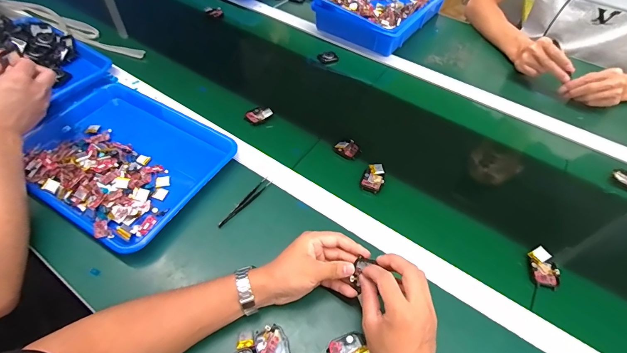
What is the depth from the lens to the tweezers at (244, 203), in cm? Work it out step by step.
Edge pixels: (219, 228), (268, 180)
Physical size across the view ≈ 11.1 cm
Size in pixels = √((268 − 219)² + (228 − 180)²) = 69 px
Focal length ≈ 330 px
Distance from the camera = focal length × physical size ÷ size in pixels = 330 × 11.1 ÷ 69 = 53.1 cm
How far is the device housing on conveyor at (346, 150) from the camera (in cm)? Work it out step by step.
Edge pixels: (336, 143), (354, 157)
Physical size across the view ≈ 4.4 cm
Size in pixels = √((354 − 336)² + (157 − 143)²) = 23 px
Distance from the camera = focal length × physical size ÷ size in pixels = 330 × 4.4 ÷ 23 = 63.1 cm
